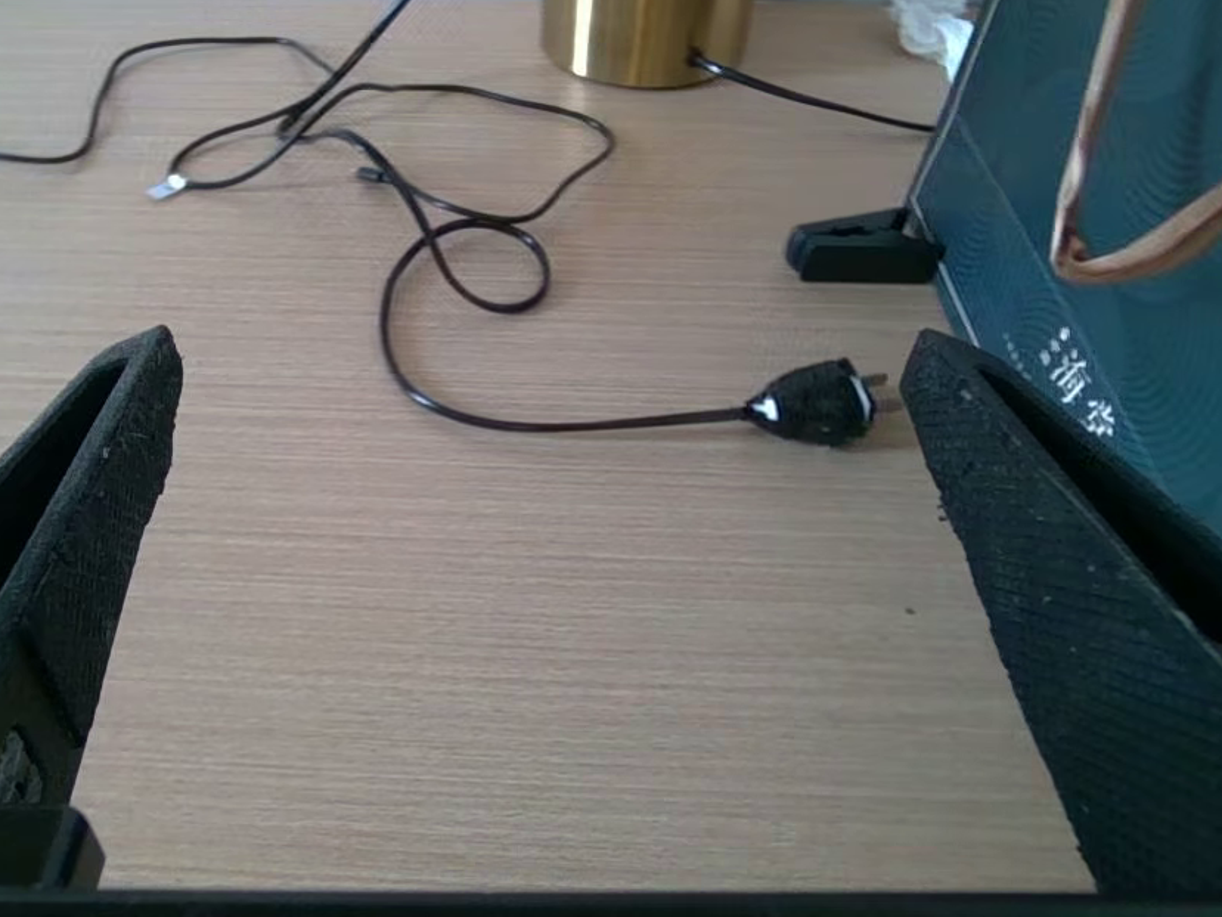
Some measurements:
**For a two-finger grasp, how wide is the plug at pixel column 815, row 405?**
30 millimeters

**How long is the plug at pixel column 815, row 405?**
46 millimeters

